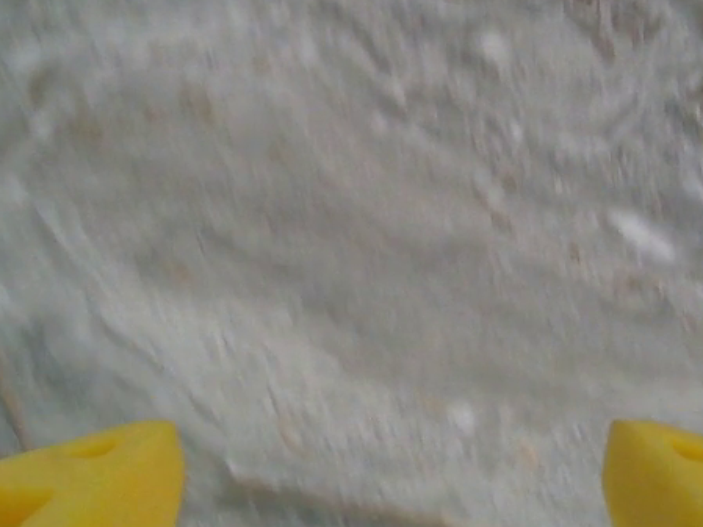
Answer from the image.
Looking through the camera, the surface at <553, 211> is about 26 centimetres away.
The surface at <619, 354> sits 24 centimetres from the camera.
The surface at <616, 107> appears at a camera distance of 28 centimetres.
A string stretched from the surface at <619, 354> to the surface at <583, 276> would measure 3 centimetres.
